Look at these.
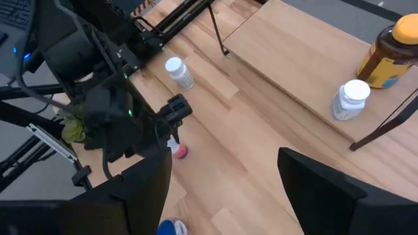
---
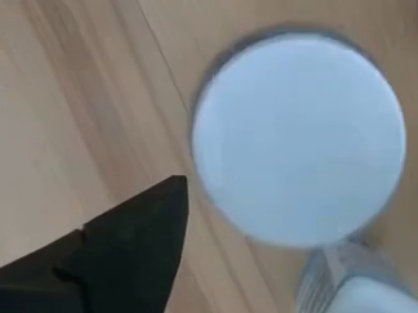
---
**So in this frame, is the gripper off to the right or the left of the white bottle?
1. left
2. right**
1. left

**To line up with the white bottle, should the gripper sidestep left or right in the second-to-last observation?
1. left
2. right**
2. right

